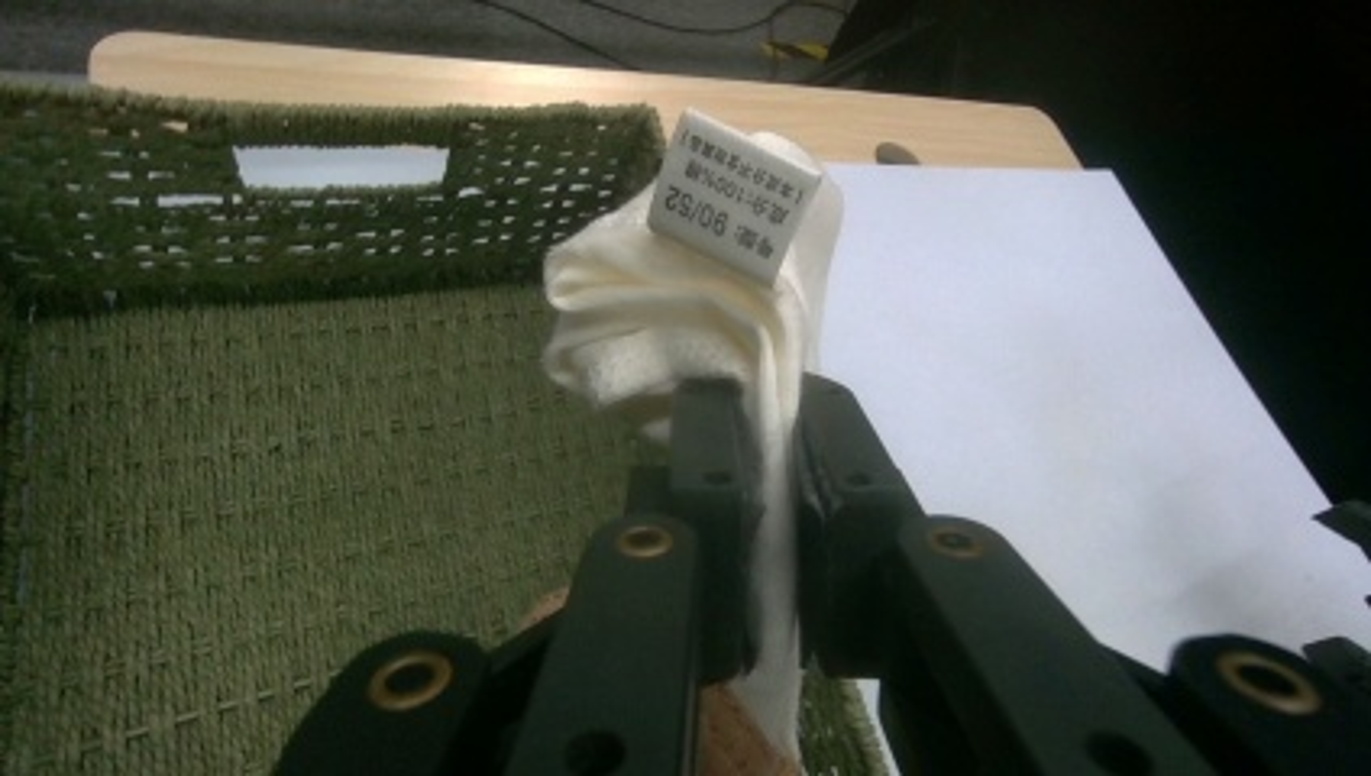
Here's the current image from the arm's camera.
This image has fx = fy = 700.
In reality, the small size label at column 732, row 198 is 2.3 centimetres wide.
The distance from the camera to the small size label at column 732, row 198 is 10.1 centimetres.
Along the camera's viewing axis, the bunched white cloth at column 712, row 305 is 10.5 centimetres out.
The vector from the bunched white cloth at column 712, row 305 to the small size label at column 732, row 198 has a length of 1.6 centimetres.
